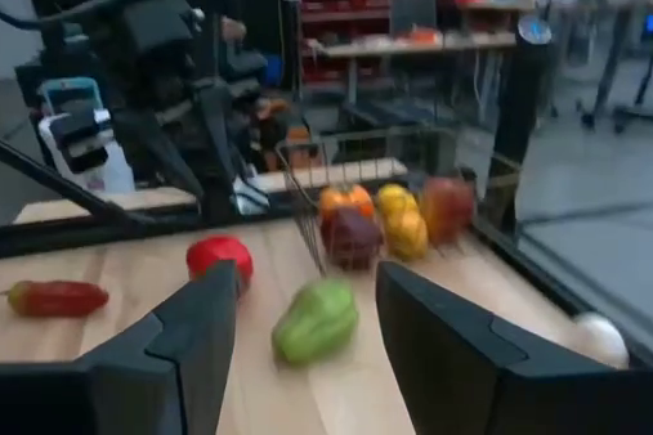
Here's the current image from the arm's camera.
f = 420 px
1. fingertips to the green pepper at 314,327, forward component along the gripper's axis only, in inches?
9.8
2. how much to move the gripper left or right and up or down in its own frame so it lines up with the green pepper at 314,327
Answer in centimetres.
right by 3.2; down by 20.3
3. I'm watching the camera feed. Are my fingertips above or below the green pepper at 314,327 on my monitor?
above
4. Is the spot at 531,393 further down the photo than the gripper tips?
yes
